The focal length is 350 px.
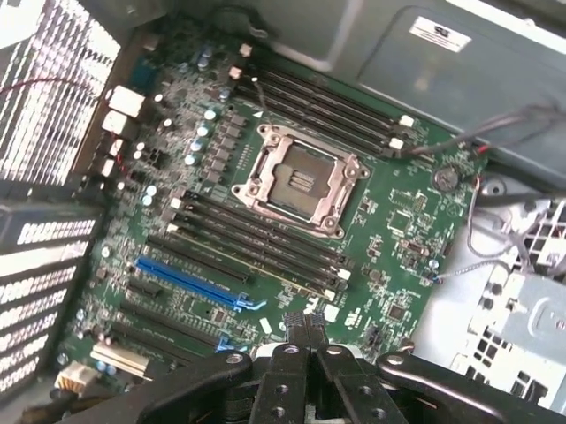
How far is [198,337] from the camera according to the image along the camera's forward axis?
0.294 metres

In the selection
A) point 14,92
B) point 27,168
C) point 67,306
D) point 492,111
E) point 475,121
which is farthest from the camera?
point 67,306

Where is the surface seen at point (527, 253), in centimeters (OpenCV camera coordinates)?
(21.2, 3.2, 29.7)

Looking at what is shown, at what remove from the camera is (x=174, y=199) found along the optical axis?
11.05 inches

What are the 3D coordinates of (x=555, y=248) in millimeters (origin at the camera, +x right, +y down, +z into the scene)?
(222, 26, 279)

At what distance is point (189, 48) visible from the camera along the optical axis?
0.296 metres

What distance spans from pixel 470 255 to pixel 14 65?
1.171 ft

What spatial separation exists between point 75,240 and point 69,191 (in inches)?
1.54

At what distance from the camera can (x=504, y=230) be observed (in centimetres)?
31.8

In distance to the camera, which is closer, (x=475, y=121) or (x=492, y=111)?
(x=492, y=111)

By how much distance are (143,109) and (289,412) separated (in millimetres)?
263

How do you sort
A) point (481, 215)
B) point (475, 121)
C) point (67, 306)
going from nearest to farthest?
point (475, 121)
point (67, 306)
point (481, 215)

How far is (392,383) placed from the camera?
0.095 m

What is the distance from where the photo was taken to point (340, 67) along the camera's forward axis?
280 mm

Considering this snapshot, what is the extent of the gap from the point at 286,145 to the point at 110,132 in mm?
141

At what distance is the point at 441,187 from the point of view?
0.979 feet

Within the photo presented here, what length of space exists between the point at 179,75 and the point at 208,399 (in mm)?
276

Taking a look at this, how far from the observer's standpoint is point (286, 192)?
0.977 feet

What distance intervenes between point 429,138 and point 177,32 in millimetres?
236

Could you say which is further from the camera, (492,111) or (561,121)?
(492,111)

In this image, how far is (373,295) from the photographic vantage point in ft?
0.998

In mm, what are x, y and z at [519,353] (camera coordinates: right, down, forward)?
(187, 108, 271)

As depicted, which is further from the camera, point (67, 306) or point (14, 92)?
point (67, 306)
